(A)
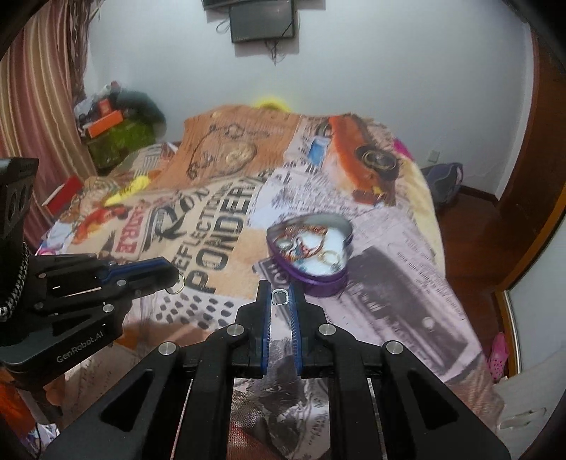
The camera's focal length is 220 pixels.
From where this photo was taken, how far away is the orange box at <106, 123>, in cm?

102.8

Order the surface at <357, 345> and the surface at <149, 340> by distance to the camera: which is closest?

surface at <357, 345>

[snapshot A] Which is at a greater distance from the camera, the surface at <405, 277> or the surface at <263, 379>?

surface at <405, 277>

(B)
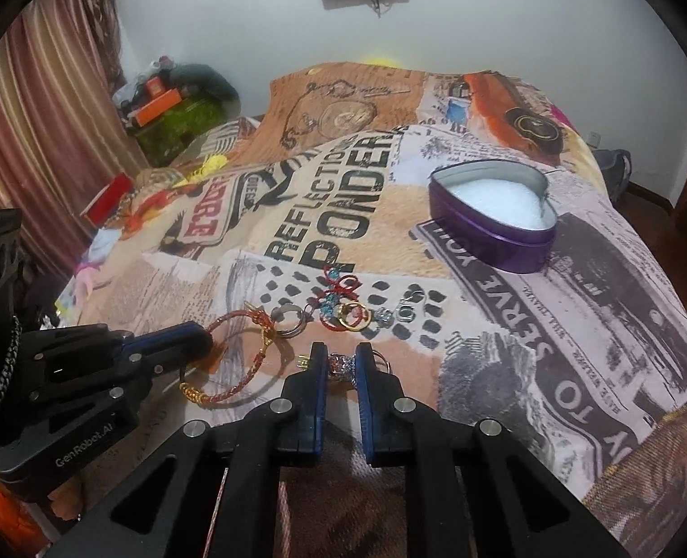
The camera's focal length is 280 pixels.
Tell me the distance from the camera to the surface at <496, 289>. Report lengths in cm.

15.0

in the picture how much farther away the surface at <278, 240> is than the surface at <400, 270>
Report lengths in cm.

3.5

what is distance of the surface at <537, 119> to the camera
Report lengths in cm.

43.4

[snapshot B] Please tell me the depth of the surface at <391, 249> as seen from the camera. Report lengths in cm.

19.5

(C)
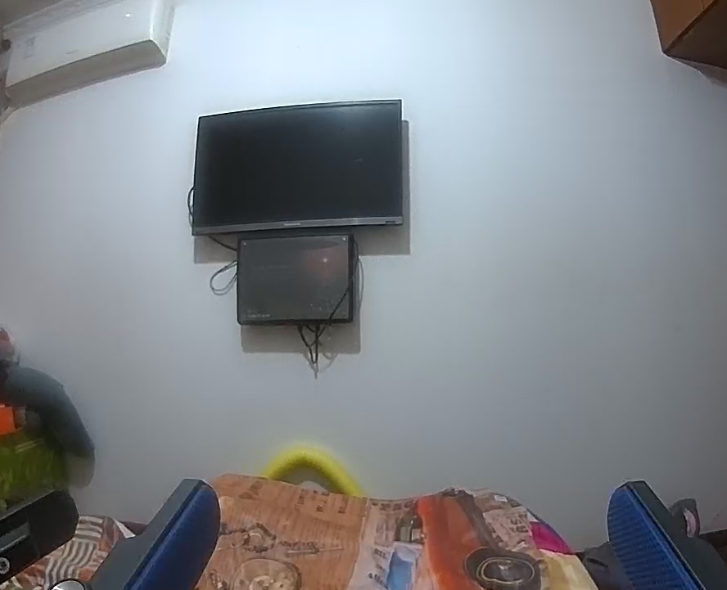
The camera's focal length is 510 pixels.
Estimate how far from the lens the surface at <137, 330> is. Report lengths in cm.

174.4

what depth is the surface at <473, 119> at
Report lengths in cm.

167.6

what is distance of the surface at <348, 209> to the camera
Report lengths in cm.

162.5

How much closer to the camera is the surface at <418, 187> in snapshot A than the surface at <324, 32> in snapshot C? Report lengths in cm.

121.8

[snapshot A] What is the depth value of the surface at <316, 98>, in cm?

118.6

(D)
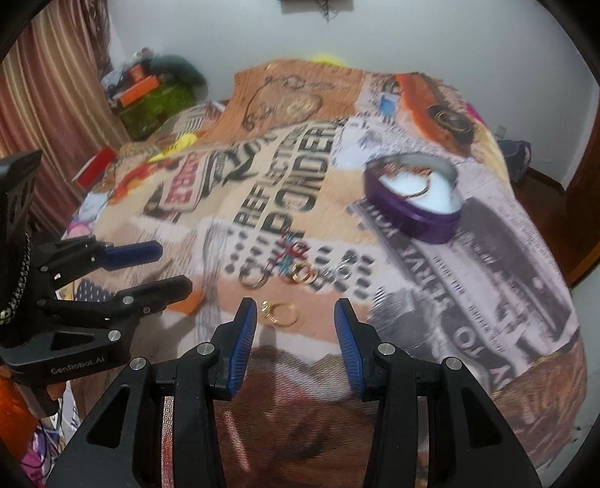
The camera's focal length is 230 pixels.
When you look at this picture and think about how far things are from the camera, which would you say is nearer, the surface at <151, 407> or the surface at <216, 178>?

surface at <151, 407>

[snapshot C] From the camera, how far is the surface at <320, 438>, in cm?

167.5

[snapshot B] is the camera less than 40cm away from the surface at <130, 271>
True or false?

true

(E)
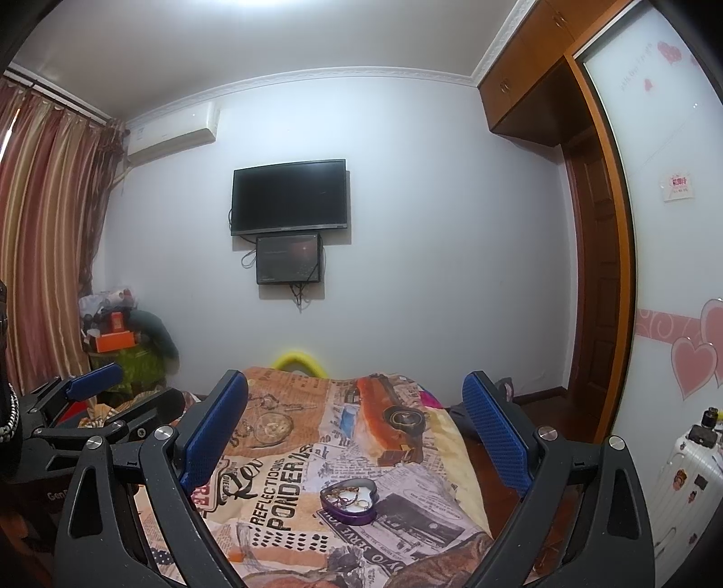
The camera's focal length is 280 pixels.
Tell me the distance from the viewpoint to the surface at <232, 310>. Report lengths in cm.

168.0

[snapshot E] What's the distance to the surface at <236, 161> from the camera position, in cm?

161.1

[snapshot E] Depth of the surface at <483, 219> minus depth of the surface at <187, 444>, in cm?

156.3

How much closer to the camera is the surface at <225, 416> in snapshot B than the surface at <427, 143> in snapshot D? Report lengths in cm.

14.2

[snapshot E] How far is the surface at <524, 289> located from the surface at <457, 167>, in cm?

95.6

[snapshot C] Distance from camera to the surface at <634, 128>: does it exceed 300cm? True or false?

false

